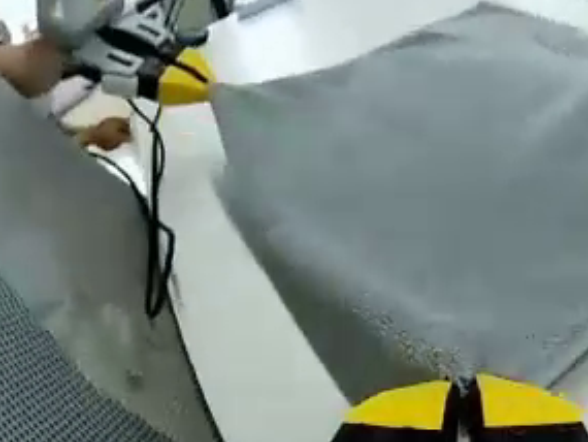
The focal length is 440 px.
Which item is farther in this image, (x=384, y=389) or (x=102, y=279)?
(x=102, y=279)

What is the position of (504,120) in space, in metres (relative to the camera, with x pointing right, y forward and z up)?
(0.142, 0.266, 0.069)

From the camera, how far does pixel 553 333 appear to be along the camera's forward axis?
15.6cm

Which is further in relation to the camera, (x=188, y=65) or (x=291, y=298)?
(x=188, y=65)

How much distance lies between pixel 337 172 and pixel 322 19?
0.40 metres

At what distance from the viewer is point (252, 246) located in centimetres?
28.7

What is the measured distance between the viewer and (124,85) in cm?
32.8

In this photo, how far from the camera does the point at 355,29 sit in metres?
0.52

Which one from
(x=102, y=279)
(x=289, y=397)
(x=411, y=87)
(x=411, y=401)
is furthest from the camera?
(x=411, y=87)

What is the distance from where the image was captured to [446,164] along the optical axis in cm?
25.5

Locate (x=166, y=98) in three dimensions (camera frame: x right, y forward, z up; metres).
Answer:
(-0.111, 0.341, 0.095)

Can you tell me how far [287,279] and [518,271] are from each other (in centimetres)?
12.9

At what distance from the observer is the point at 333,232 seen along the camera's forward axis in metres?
0.25

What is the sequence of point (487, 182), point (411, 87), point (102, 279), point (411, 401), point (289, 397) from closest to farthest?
1. point (411, 401)
2. point (289, 397)
3. point (487, 182)
4. point (102, 279)
5. point (411, 87)

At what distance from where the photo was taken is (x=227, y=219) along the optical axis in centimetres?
31.9

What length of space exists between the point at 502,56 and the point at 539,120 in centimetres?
11.6

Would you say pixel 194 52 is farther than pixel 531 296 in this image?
Yes

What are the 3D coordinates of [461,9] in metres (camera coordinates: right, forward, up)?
(0.193, 0.465, 0.265)

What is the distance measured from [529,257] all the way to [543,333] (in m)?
0.04

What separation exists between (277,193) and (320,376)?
136 mm

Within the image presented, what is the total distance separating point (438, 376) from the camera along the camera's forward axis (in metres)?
0.16

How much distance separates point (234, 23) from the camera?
2.550 ft

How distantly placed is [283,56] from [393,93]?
0.23 meters
